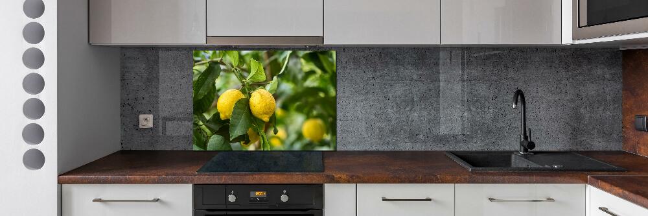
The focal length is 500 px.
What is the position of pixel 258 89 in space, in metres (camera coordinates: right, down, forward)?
(-0.33, -0.10, 2.54)

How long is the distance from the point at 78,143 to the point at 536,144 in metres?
2.19

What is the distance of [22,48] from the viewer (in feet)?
6.34

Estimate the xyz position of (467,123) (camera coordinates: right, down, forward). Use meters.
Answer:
(0.74, 0.08, 2.57)

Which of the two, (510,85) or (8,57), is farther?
(510,85)

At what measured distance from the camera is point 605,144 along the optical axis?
2.56 metres

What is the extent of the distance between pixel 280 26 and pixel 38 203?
119 centimetres

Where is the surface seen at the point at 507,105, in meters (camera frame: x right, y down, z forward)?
(0.95, -0.01, 2.57)

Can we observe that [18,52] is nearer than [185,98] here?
Yes

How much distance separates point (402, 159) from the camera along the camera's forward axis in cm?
227

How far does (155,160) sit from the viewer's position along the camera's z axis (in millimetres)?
2262

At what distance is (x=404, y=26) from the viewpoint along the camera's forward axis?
2180mm

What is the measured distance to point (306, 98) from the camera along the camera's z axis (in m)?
2.54

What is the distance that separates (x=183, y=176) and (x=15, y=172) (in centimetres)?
66

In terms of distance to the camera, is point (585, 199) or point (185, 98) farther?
point (185, 98)

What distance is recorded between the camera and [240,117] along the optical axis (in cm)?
251

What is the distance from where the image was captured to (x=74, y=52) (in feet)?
6.75

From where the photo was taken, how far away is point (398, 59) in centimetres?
256

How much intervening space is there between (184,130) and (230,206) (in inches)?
32.3

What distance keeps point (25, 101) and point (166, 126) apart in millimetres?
739

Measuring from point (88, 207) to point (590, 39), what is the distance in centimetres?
215
